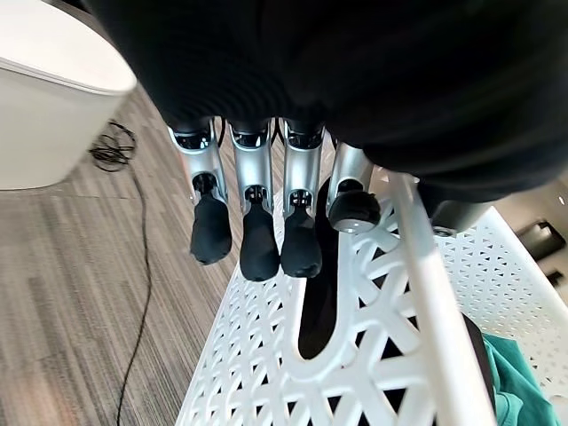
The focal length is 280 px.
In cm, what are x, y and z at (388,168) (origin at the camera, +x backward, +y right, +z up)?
(-7.8, 2.8, 1.7)

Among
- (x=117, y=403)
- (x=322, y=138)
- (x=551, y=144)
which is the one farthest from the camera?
(x=117, y=403)

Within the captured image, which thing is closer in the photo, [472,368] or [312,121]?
[472,368]

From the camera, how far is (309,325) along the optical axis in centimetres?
14.4

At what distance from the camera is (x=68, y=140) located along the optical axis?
2.172ft

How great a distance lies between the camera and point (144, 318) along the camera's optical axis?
708mm

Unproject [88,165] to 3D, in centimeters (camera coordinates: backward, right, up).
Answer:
(-87.2, -63.4, 20.1)

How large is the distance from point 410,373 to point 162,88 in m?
0.095

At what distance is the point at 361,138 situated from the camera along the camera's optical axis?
7.3 centimetres

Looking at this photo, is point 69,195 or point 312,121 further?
point 69,195

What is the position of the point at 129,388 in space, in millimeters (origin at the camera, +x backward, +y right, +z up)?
(-606, -352, -346)

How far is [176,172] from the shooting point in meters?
1.088

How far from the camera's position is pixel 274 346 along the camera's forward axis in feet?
0.531

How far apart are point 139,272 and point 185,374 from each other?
0.980ft

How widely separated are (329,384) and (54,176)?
0.923 meters

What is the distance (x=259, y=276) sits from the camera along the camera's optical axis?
0.377 feet

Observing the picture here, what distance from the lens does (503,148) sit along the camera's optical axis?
5.8 centimetres

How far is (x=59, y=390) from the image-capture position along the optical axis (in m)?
0.536

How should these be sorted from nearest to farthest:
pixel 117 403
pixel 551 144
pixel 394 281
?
pixel 551 144, pixel 394 281, pixel 117 403

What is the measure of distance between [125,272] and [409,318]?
831 mm

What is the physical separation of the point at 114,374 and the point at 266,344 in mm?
618

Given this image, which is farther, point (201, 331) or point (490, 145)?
point (201, 331)
